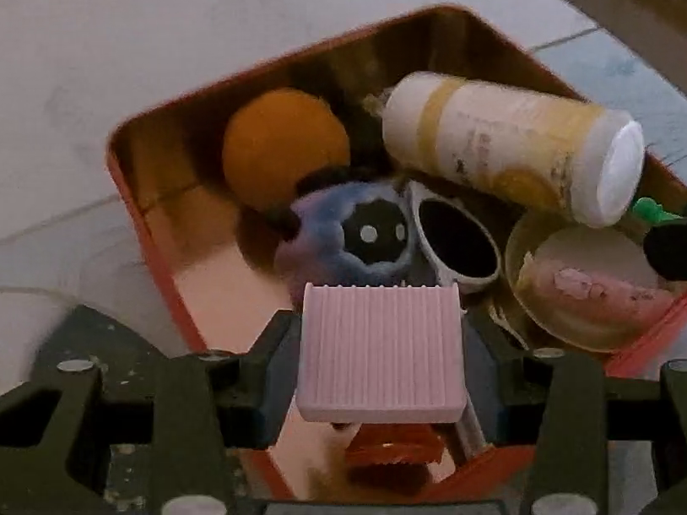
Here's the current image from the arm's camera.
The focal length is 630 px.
Operator: With respect to the picture, does the pink ribbed block at (379, 349) head down or up to reach the orange ball? Format: JSON
Robot: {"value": "up"}
Operator: Does sliding the pink ribbed block at (379, 349) across to the orange ball bring it closer to the camera or take it farther from the camera? Format: JSON
Robot: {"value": "farther"}
Operator: With the gripper camera view in mind, would the orange ball be wider than 99 millimetres? Format: JSON
Robot: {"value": false}
